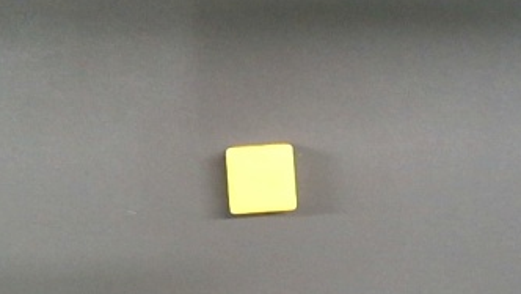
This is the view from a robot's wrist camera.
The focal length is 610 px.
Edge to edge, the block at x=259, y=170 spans 4.9 centimeters.
